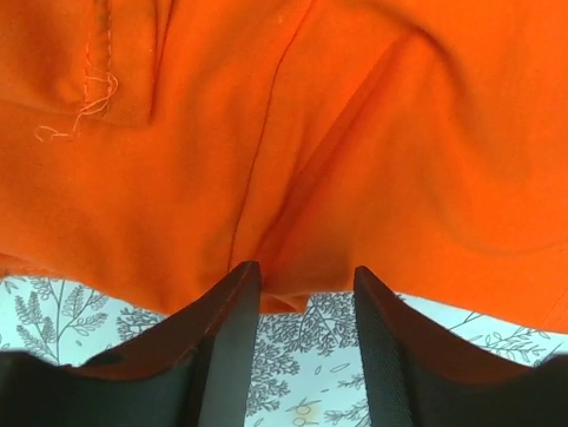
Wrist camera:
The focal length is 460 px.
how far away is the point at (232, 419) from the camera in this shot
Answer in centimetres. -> 10.5
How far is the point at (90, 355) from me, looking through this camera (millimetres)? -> 200
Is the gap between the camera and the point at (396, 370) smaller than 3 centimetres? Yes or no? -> no
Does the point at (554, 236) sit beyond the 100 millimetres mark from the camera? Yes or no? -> yes
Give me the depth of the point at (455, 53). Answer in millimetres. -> 126
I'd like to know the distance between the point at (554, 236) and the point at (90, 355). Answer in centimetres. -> 19.2
